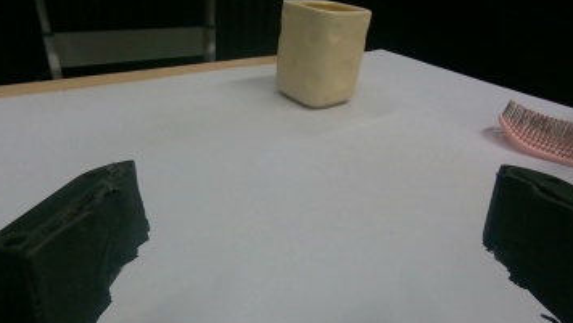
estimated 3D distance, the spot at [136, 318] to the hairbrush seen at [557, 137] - 16.6 in
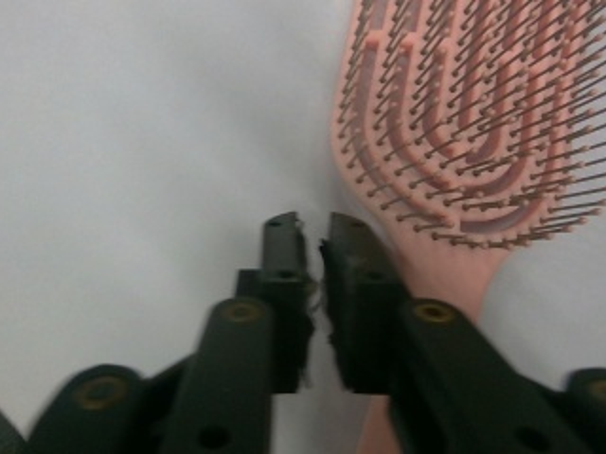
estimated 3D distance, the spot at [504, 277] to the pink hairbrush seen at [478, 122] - 1.9 in
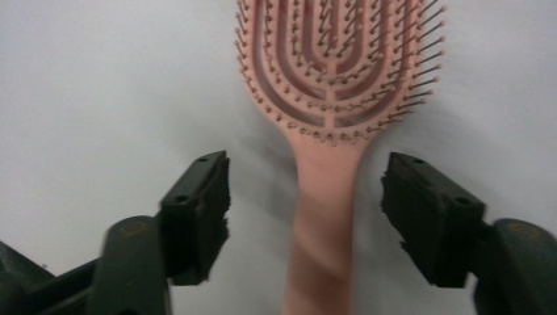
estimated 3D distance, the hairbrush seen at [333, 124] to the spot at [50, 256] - 5.6 in
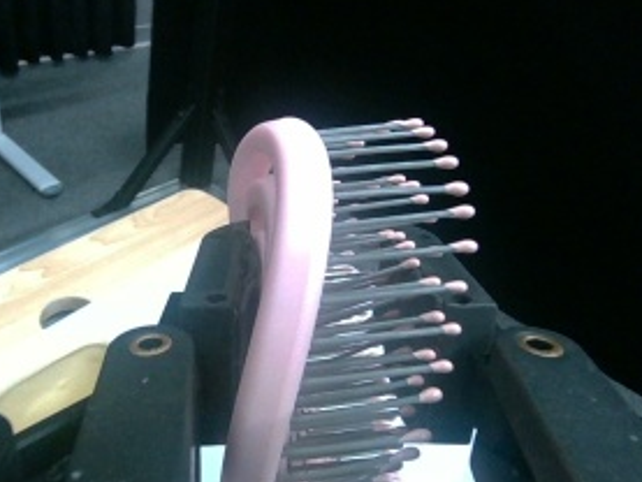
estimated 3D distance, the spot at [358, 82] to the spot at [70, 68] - 63.4 in
